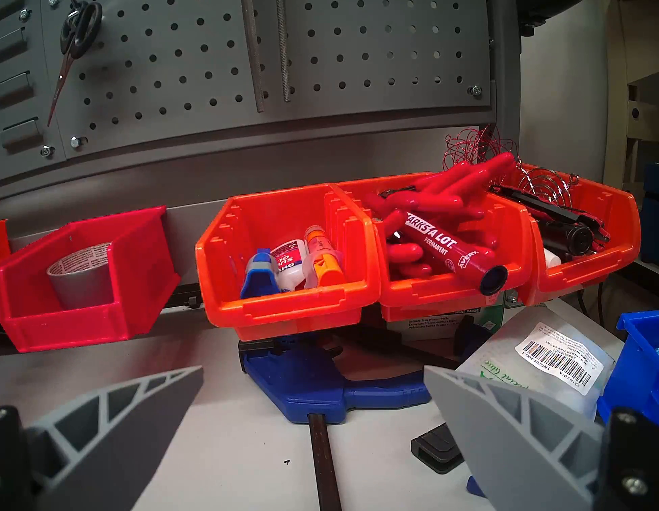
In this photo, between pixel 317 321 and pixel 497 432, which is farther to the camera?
pixel 317 321

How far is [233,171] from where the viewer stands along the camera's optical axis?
1.478 ft

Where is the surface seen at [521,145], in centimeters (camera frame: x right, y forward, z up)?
(29.9, 49.9, 17.4)

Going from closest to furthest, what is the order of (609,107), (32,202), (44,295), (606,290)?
(44,295)
(32,202)
(609,107)
(606,290)

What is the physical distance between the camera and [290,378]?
0.264 metres

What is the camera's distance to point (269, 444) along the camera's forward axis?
22.8cm

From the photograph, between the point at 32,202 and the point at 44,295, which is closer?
the point at 44,295

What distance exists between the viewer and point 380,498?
0.601 ft

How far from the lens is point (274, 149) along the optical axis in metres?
0.449

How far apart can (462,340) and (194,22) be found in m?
0.388

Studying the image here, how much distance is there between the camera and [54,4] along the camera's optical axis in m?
0.250

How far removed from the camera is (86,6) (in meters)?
0.236

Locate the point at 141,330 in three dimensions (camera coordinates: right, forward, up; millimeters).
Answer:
(-138, 226, -54)

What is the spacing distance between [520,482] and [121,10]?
1.400 ft

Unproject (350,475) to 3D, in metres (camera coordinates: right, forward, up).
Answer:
(0.015, 0.200, -0.145)

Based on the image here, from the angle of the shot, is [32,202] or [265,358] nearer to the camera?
[265,358]

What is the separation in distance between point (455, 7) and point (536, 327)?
0.322 meters

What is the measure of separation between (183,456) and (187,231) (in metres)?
0.204

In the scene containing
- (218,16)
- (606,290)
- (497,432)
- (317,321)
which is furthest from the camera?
(606,290)

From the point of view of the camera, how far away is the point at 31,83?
27.1cm

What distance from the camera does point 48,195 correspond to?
41.5 centimetres

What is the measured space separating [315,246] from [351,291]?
72mm

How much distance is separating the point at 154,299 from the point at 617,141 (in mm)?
697
